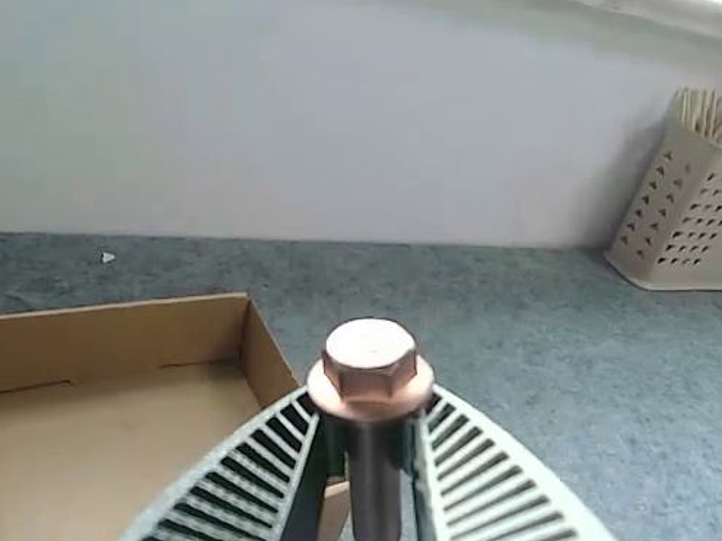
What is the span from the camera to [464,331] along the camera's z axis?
52.1 cm

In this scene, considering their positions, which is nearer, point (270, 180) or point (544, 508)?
point (544, 508)

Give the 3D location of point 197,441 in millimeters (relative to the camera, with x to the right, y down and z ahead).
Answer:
(-90, 95, 364)

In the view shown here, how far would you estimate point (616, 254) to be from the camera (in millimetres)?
688

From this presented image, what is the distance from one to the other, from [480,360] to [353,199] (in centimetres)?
17.8

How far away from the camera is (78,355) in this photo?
0.365 meters

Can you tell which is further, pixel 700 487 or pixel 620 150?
pixel 620 150

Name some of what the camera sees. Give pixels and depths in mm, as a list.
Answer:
- copper bolt (371, 455): 119 mm
- beige perforated holder (711, 185): 599 mm
- open cardboard box (98, 433): 351 mm

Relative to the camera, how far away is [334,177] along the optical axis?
0.549 meters

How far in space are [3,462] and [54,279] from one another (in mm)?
157

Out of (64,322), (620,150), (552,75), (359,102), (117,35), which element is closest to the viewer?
(64,322)

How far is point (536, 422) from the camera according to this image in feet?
1.477

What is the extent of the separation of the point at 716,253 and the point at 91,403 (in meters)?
0.595

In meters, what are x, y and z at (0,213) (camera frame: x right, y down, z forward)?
(-0.253, -0.040, 0.472)

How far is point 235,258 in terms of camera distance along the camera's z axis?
525 millimetres

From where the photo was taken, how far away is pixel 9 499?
30.7 centimetres

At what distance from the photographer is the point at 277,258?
1.773 ft
